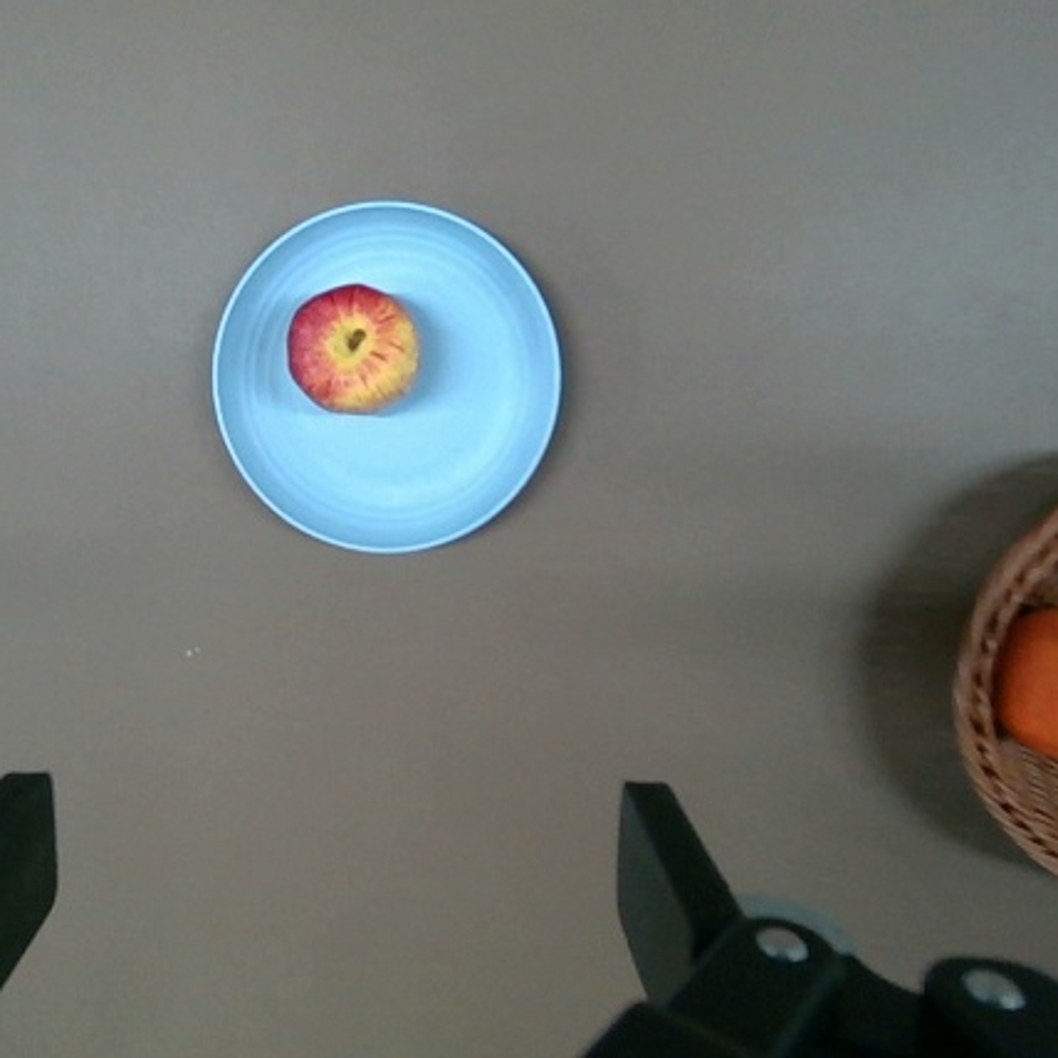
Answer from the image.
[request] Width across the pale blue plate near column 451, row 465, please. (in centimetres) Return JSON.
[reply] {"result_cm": 20.0}
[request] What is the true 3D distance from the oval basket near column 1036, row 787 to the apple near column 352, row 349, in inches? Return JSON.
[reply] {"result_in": 17.5}
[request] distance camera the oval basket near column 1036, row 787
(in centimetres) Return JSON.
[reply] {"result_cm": 52.2}
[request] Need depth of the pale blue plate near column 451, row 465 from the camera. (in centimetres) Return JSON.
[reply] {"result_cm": 56.2}
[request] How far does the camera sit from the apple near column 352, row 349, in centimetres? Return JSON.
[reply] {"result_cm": 50.5}
